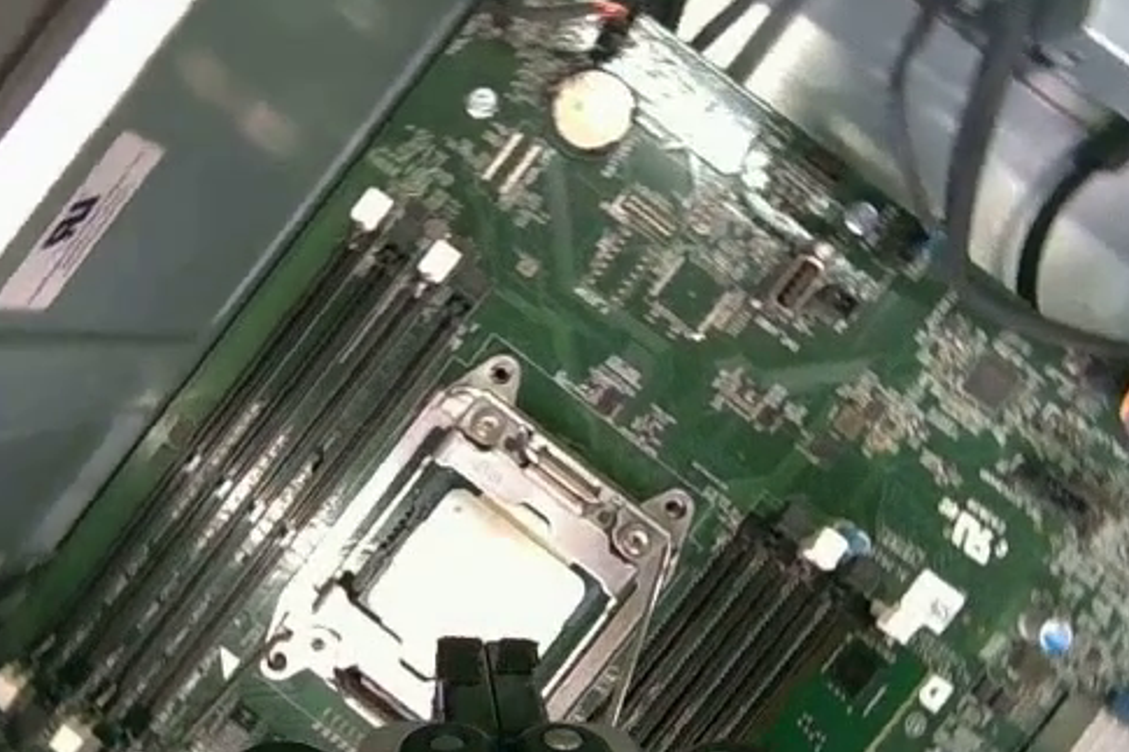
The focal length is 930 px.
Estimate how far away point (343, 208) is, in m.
0.236
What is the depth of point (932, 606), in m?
0.232
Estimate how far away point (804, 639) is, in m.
0.231
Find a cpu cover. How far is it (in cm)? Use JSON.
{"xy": [615, 536], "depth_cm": 22.9}
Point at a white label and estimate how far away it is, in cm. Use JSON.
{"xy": [98, 217], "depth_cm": 13.3}
